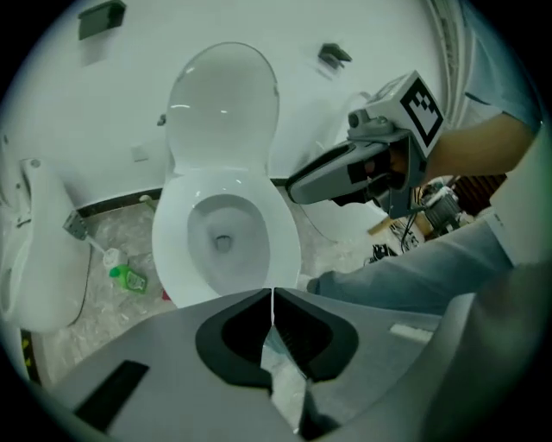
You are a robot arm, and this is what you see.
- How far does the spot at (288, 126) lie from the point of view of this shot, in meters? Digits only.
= 0.736
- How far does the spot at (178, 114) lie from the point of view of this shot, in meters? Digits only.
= 0.263
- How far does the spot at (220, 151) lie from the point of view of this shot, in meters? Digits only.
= 0.407
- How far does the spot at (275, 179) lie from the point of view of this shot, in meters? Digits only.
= 1.059
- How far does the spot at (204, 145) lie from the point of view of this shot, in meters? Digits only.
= 0.370
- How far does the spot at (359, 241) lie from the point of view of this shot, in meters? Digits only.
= 1.078
